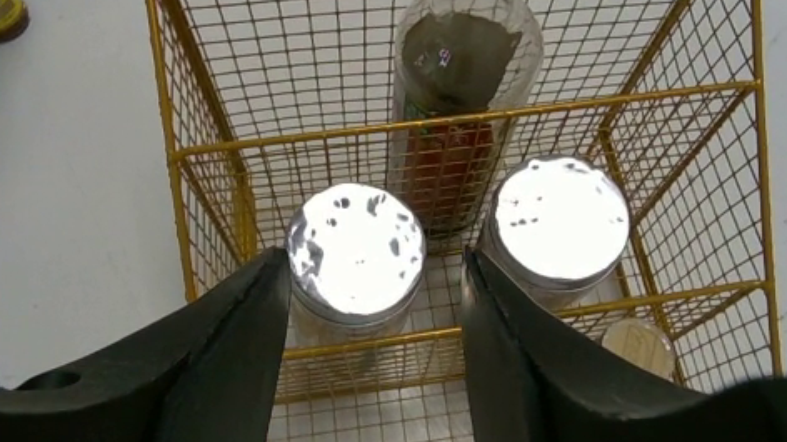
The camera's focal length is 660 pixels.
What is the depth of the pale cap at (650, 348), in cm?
23.4
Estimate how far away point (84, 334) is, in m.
0.42
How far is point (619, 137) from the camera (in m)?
0.46
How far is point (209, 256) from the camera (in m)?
0.32
